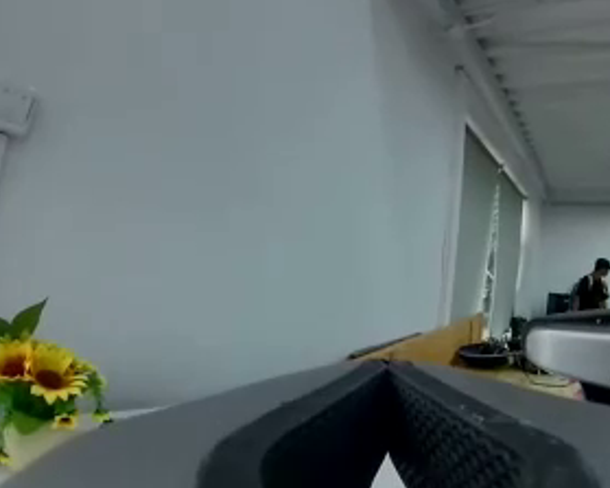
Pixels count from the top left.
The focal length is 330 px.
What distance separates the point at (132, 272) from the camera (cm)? 66.6 cm
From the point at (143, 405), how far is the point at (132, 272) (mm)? 291 mm
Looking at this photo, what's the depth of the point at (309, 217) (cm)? 97.7 cm
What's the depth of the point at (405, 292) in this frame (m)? 1.402 m
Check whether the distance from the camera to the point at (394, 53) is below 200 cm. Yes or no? yes
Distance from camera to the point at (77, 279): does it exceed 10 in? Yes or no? yes
